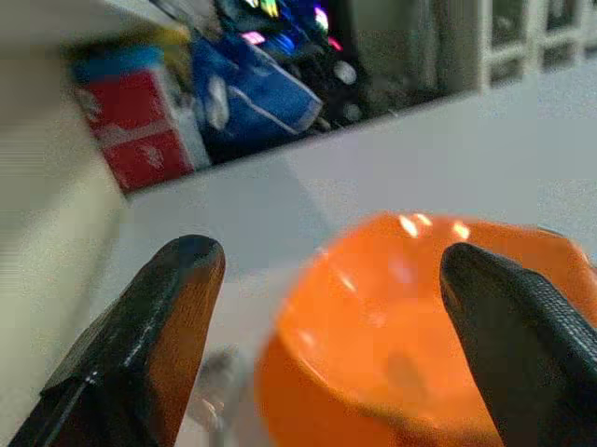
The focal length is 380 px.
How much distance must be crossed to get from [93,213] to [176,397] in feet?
1.98

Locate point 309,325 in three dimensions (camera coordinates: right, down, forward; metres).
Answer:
(0.004, 0.070, 0.254)

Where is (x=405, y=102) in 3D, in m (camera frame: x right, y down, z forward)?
(0.255, -0.296, 0.941)

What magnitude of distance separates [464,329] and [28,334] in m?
0.41

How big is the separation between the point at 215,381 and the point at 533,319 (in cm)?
26.6

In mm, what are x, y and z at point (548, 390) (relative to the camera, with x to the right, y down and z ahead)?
(41, 28, 62)

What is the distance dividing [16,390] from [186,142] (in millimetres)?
524

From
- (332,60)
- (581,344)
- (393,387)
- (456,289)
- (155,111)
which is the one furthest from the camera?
(332,60)

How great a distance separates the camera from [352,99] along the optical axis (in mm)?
1031

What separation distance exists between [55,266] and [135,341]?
1.501ft

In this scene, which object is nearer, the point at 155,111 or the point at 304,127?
the point at 155,111

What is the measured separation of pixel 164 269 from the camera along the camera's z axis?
76mm

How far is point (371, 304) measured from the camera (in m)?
0.30

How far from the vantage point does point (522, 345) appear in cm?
6.8

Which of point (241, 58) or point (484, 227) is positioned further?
point (241, 58)

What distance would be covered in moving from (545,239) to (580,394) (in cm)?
23.5

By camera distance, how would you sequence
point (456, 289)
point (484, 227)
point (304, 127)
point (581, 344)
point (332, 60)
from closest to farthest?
point (581, 344) < point (456, 289) < point (484, 227) < point (304, 127) < point (332, 60)

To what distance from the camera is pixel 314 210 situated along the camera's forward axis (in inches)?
19.55

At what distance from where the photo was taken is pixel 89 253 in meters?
0.53

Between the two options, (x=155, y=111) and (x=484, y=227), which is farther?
(x=155, y=111)

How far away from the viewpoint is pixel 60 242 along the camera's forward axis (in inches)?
18.31

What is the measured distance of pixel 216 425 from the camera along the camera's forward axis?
0.845 ft

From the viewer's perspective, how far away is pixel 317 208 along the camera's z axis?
1.650 ft
